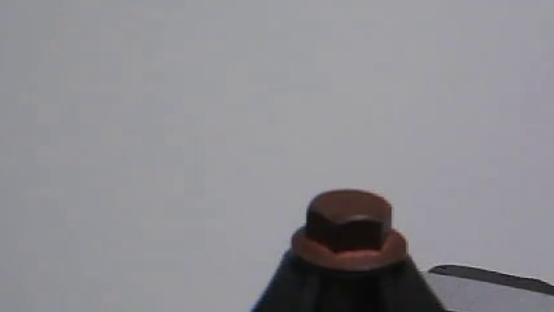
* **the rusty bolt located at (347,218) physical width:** 1.4 cm
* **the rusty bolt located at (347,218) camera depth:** 10.7 cm
